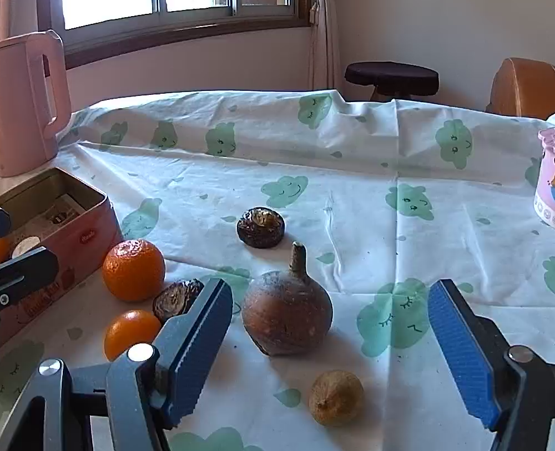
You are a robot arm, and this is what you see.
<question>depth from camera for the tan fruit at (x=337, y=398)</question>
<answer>Close to 5.5 in.</answer>
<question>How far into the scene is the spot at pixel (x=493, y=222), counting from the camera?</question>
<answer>That's 10.6 in.</answer>
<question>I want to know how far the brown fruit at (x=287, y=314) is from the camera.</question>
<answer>Maybe 6.5 in.</answer>
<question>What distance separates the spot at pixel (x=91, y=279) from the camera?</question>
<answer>9.6 in, roughly.</answer>
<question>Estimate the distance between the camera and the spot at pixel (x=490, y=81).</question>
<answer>It's about 71.9 in away.</answer>
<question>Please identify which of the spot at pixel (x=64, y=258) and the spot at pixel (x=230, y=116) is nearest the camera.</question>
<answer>Closer: the spot at pixel (x=64, y=258)</answer>
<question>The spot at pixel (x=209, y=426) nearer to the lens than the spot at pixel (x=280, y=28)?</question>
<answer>yep</answer>
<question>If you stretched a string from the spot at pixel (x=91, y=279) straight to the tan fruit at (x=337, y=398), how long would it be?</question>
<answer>I get 8.1 in.</answer>
